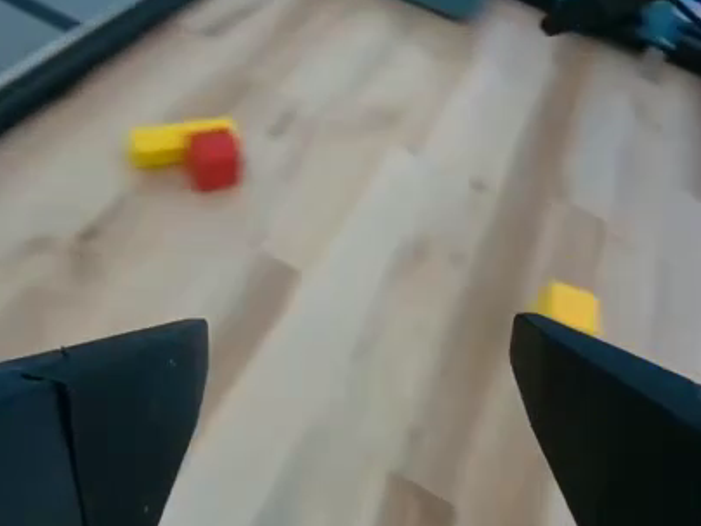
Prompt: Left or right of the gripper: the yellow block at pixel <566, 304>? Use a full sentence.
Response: The side of the gripper that the yellow block at pixel <566, 304> is on is the right.

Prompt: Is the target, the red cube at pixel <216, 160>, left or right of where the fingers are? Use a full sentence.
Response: To grasp the red cube at pixel <216, 160>, the jaws have to slide left.

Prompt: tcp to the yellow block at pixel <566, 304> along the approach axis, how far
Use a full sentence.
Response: The forward offset of the yellow block at pixel <566, 304> from the gripper's fingertips along the gripper's axis is 8.3 inches.

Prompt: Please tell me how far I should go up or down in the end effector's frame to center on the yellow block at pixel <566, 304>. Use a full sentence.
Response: In the gripper's own frame, the vertical correction needed to align with the yellow block at pixel <566, 304> is 3.8 inches down.

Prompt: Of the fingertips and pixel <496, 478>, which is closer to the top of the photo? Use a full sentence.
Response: The fingertips are closer to the top edge than pixel <496, 478>.

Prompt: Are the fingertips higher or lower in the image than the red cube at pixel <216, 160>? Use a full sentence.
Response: In the image, the fingertips appear lower than the red cube at pixel <216, 160>.

